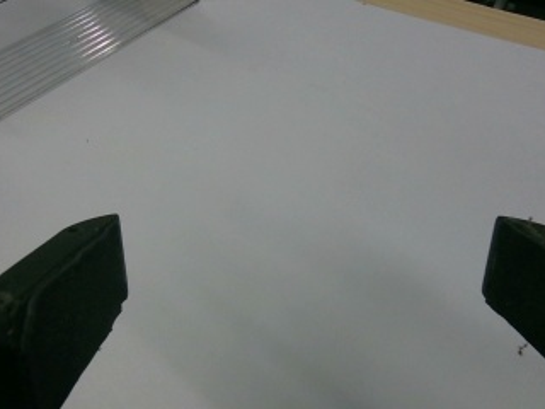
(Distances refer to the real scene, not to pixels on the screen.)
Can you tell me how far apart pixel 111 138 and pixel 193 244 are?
0.12 metres

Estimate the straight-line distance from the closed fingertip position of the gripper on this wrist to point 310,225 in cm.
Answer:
10.4

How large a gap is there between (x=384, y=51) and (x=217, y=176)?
18.3 centimetres

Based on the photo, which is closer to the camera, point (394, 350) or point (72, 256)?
point (72, 256)

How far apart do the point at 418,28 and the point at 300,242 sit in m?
0.24

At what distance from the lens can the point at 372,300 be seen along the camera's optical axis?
0.19 m

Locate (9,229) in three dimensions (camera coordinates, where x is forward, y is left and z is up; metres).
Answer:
(0.226, 0.162, -0.015)

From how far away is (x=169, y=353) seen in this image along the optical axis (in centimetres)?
17.8

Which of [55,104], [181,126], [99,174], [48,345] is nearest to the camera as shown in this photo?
[48,345]

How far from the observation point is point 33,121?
283 millimetres

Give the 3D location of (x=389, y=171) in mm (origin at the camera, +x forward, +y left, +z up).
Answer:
(235, -74, 21)

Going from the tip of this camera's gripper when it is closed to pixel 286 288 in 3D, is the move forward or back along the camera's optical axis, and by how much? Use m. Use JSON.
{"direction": "forward", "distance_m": 0.081}

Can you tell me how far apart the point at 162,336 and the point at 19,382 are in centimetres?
13.4

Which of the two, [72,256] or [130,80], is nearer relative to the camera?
[72,256]

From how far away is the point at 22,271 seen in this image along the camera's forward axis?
0.210ft

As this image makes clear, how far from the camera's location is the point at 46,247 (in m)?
0.07

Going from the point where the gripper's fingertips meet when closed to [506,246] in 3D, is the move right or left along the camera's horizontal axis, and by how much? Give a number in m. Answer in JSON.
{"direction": "right", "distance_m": 0.046}

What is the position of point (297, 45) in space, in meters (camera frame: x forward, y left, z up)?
(0.323, -0.022, 0.139)

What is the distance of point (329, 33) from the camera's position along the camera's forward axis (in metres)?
0.33

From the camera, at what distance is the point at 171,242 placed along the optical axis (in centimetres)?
21.3

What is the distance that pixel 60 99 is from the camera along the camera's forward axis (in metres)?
0.30

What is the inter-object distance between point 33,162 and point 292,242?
0.19 m

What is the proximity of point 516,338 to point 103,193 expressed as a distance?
243mm

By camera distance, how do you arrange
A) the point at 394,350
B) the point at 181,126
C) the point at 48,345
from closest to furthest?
1. the point at 48,345
2. the point at 394,350
3. the point at 181,126

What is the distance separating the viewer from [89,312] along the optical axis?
73mm

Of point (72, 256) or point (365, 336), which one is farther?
point (365, 336)

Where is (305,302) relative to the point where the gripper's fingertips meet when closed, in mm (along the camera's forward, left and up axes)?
(76, -9, -43)
